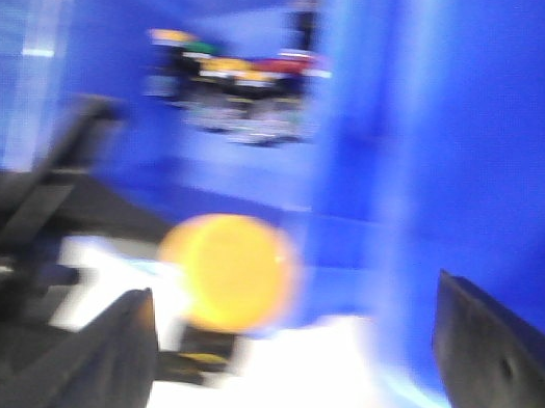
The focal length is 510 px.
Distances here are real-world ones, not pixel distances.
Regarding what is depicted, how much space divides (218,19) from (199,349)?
0.511 meters

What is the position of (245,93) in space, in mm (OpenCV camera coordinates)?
(-27, -113, 521)

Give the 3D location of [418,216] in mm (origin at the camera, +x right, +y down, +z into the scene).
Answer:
(60, 5, 209)

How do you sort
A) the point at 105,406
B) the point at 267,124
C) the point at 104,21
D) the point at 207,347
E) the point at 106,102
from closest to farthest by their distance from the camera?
the point at 105,406 < the point at 207,347 < the point at 106,102 < the point at 267,124 < the point at 104,21

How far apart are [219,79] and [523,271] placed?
1.248ft

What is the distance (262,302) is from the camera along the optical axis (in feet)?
0.520

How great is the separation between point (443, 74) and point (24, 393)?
19.0cm

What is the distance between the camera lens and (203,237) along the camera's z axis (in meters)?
0.162

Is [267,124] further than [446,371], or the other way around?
[267,124]

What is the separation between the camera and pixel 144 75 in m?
0.617

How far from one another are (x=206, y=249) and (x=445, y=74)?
0.412ft

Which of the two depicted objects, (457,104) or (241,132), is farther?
(241,132)

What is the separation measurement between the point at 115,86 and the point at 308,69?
25.4 centimetres

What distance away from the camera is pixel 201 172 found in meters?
0.604

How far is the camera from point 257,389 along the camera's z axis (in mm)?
455

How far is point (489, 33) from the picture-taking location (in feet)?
0.745

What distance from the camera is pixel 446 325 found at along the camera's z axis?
0.357ft

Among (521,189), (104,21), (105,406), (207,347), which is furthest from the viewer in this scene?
(104,21)

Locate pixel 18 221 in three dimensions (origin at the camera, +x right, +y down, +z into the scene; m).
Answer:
(-0.096, 0.007, 0.199)

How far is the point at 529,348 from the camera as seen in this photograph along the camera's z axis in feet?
0.270

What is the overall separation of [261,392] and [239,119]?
0.857 ft

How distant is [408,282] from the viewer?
0.208 m

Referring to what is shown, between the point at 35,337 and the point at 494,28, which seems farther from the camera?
the point at 494,28
